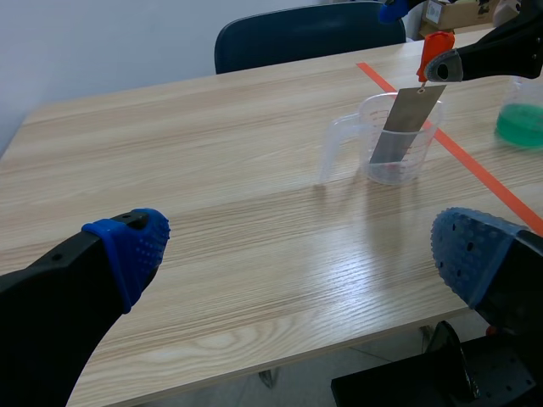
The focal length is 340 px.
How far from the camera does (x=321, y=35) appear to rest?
735 millimetres

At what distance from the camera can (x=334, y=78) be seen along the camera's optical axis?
639mm

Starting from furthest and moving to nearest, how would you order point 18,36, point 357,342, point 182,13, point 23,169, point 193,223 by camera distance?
point 182,13, point 18,36, point 23,169, point 193,223, point 357,342

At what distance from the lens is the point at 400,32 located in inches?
29.50

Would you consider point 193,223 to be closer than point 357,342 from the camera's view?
No

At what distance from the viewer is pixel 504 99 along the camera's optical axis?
1.478ft

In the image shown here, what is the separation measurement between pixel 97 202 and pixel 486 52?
446 millimetres

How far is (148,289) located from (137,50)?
0.723 metres

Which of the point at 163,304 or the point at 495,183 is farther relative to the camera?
the point at 495,183

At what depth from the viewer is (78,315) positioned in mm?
76

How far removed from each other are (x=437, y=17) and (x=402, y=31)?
1.859m

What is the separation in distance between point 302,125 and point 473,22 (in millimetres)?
2369

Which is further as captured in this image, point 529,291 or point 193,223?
point 193,223

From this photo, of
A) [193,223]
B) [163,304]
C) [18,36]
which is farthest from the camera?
[18,36]

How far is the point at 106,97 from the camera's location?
0.647 meters

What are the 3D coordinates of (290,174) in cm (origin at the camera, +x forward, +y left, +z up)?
(44.6, -2.1, 4.8)

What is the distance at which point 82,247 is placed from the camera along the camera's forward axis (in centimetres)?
7.9

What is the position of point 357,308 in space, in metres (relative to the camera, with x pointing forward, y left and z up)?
(0.306, -0.076, -0.090)

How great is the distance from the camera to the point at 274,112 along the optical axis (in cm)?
56.4

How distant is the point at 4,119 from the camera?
585 mm

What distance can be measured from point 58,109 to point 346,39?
0.616 metres

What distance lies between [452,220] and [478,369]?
0.508m

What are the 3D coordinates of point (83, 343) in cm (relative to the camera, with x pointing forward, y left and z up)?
(7.8, 4.5, -3.2)
